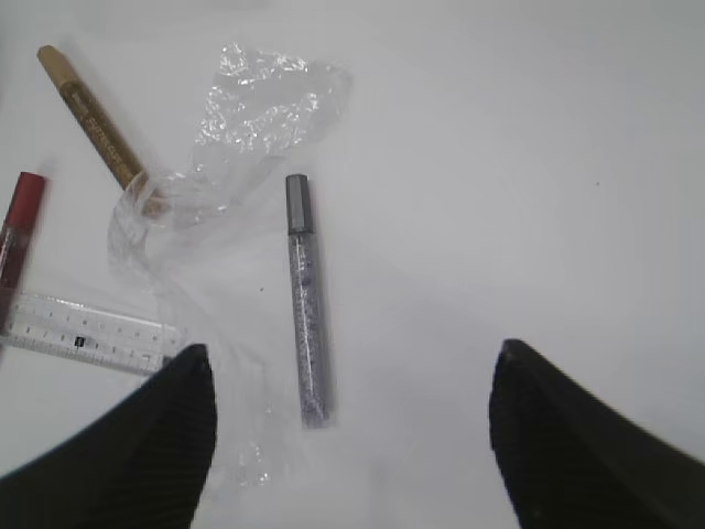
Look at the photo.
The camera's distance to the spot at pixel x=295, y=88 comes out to 309 millimetres.
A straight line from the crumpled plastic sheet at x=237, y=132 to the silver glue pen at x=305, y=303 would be 109 millimetres long.
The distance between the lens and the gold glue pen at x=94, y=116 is 313 millimetres.
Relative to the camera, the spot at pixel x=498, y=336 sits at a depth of 268 millimetres.
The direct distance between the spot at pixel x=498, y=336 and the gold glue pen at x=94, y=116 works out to 255 millimetres.
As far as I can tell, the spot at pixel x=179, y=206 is 308 millimetres from the camera.
